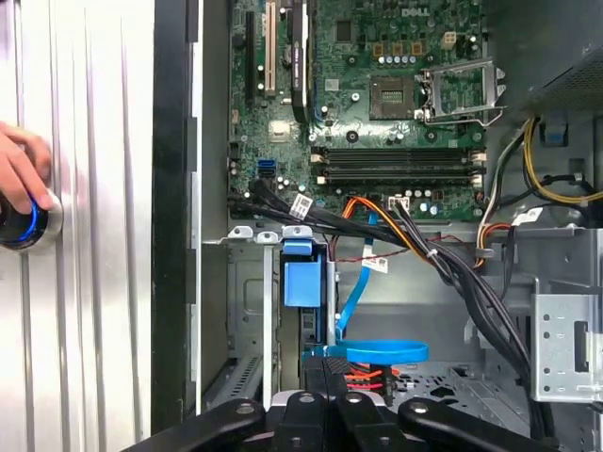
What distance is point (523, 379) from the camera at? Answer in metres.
0.241 m
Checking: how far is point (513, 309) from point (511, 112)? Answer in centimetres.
18.4 cm
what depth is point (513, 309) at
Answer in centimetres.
35.8 cm
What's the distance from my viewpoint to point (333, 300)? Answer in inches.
9.2 in
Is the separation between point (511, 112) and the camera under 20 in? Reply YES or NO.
YES
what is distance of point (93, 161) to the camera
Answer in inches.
15.7 in
